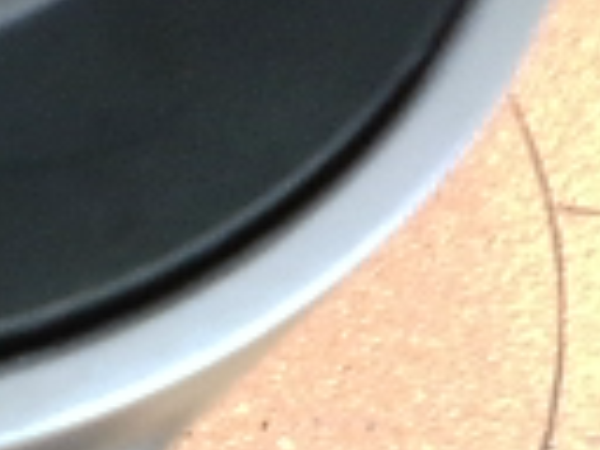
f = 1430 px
Estimate the distance from the camera to the spot at [475, 161]. (in cm) Answer in a sentence.
Answer: The distance from the camera to the spot at [475, 161] comes out to 46.1 centimeters.
What is the distance between the spot at [11, 232] and the spot at [283, 166], measured point to point? (in cm) Use a full sentence.
Answer: The spot at [11, 232] and the spot at [283, 166] sit about 1.8 centimeters from each other.
Checking: how far is the spot at [367, 114] from the spot at [419, 255]? (in cm) Use a full sentence.
Answer: The segment joining the spot at [367, 114] and the spot at [419, 255] has a length of 35.0 centimeters.
